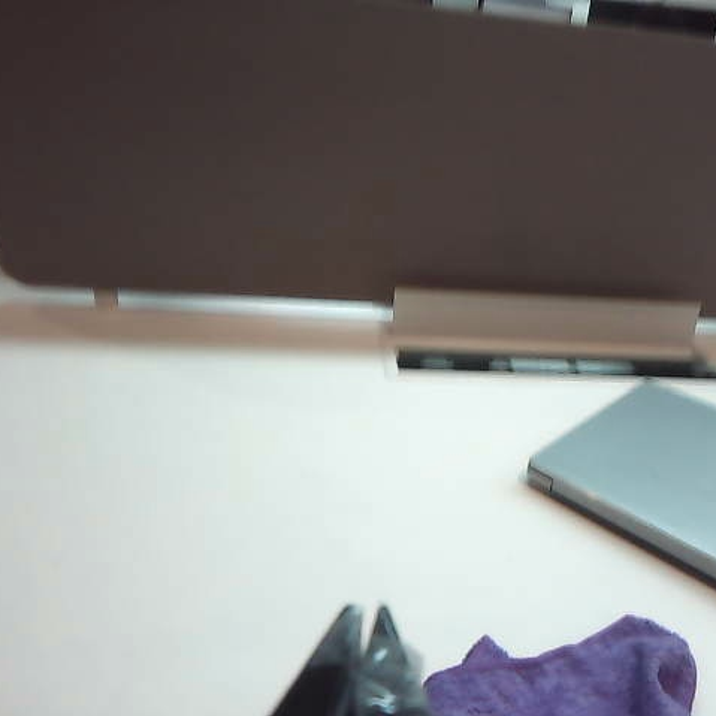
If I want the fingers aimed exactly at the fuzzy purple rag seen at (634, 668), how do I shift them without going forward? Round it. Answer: 11 centimetres to the right, then 24 centimetres down
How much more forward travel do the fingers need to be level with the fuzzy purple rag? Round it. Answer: 17 centimetres
